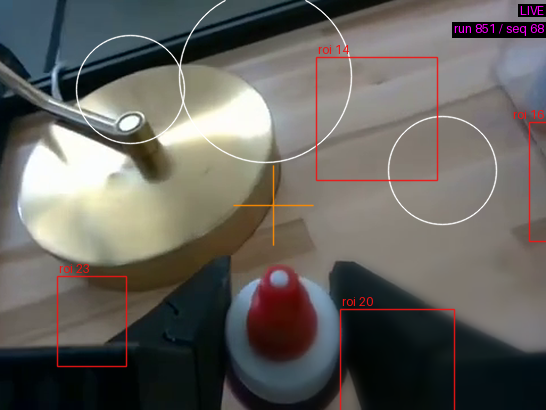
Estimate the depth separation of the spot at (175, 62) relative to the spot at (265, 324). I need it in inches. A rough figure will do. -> 9
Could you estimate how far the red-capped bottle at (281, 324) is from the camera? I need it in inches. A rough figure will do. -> 3
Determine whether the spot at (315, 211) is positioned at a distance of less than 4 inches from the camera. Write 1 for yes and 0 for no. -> 0
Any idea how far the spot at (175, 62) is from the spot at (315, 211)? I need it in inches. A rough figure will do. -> 8
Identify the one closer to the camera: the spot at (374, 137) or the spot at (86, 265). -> spot at (86, 265)
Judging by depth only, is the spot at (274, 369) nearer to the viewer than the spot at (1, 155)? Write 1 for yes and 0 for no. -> 1
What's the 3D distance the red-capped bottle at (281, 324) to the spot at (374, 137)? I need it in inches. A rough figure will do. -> 7
